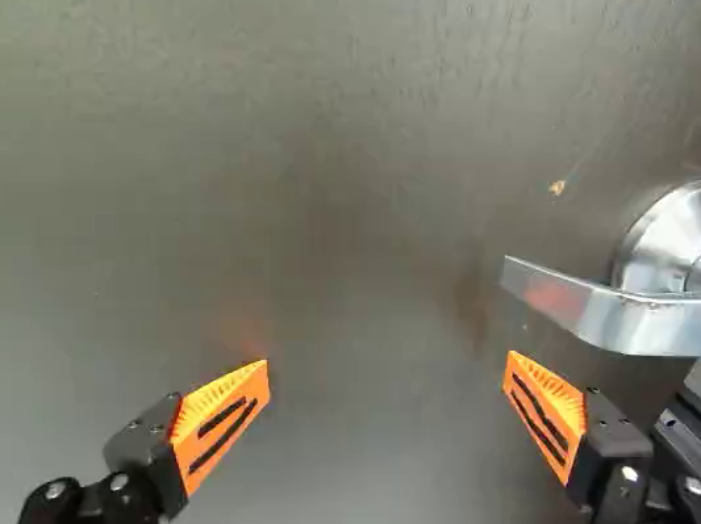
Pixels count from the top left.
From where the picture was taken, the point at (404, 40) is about 13.8 cm away.
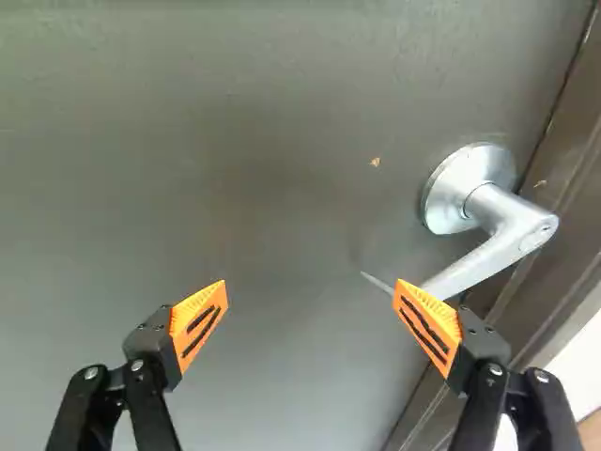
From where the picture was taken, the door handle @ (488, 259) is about 14.8 cm away.
